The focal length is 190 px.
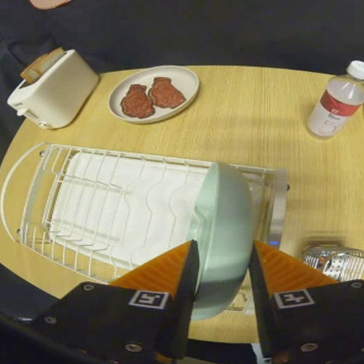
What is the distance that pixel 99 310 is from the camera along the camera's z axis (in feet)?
0.208

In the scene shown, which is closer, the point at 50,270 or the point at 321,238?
the point at 321,238

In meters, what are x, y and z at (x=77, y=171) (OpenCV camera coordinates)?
(-0.216, -0.022, 0.359)

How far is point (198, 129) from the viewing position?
333mm

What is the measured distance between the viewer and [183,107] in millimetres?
340

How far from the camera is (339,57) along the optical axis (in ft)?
0.884

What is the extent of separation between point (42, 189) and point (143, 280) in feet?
1.369

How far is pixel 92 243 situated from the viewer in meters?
0.306

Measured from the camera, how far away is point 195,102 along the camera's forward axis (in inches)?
14.05

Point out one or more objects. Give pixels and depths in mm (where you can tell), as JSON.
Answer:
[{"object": "white toaster", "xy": [53, 90], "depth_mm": 318}, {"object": "pale green plate", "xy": [224, 220]}, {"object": "wooden table", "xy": [355, 185], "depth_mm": 234}, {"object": "white wire dish rack", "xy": [93, 207]}, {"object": "water bottle", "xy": [339, 103]}, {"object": "small wire basket", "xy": [342, 263]}]

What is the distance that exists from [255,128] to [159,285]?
300mm

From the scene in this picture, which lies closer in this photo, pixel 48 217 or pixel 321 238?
pixel 321 238

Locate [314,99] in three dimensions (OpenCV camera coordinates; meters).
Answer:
(0.264, -0.174, 0.301)

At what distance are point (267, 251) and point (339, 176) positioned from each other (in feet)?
0.834

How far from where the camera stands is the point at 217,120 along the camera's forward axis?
332 millimetres

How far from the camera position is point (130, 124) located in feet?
1.204

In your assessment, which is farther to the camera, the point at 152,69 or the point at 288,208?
the point at 152,69

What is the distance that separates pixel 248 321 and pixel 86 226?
31.2 centimetres
